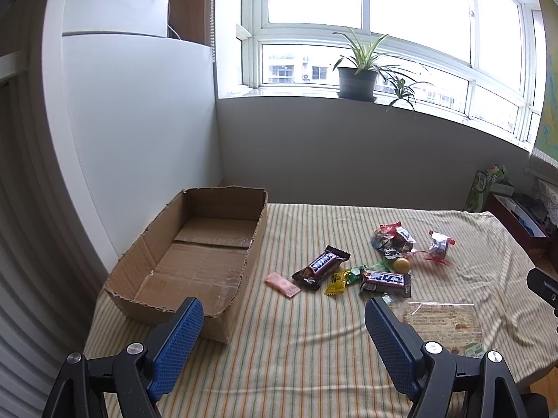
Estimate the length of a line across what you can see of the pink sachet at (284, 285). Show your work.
Physical size ≈ 4.7 cm
Edges: (268, 275), (296, 294)
Size in pixels = sqrt((296 - 268)^2 + (294 - 275)^2) = 34 px
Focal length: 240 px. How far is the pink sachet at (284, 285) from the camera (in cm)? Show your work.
Distance from the camera = focal length * physical size / size in pixels = 240 * 4.7 / 34 = 33.2 cm
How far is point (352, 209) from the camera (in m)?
0.466
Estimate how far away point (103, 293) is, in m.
0.273
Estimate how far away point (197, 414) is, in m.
0.170
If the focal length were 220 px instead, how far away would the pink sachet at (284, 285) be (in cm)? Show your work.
Distance from the camera = focal length * physical size / size in pixels = 220 * 4.7 / 34 = 30.4 cm
